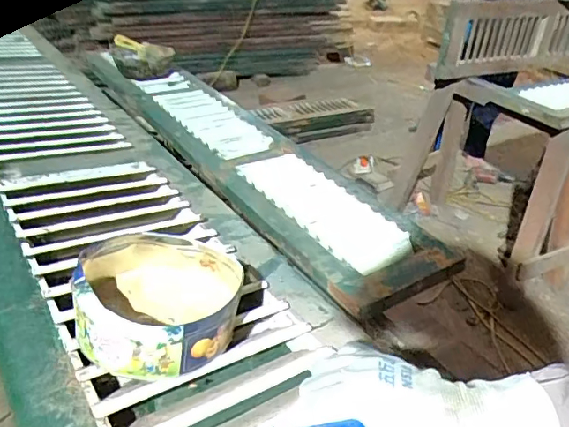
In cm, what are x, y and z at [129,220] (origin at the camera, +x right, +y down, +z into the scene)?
(-20.6, 0.9, 67.2)

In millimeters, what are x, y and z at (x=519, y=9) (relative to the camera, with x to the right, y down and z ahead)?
(927, -806, 1993)

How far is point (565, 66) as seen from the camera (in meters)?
2.343

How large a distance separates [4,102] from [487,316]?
5.430 ft

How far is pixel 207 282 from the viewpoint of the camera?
1.771 feet

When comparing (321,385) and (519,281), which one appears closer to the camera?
(321,385)

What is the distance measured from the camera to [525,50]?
2.156 metres

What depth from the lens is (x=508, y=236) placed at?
2.254 m

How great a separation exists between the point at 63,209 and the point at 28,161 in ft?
0.529

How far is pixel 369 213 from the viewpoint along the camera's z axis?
107.6cm

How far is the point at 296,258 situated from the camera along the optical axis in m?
0.971

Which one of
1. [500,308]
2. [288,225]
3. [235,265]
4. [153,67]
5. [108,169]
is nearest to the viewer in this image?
[235,265]

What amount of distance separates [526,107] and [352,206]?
34.21 inches

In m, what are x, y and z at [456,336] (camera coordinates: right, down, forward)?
(0.597, 0.427, 1.753)

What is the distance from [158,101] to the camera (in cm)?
145.1

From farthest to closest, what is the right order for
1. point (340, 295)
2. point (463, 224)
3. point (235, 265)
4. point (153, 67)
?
point (463, 224) > point (153, 67) > point (340, 295) > point (235, 265)

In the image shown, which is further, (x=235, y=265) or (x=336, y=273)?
(x=336, y=273)

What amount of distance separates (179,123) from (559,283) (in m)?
1.555

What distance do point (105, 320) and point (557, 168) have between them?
1.647 meters

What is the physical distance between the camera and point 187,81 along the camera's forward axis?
1.618m

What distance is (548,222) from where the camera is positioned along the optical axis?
5.774ft

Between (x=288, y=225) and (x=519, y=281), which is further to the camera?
(x=519, y=281)

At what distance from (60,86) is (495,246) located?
186.0 cm
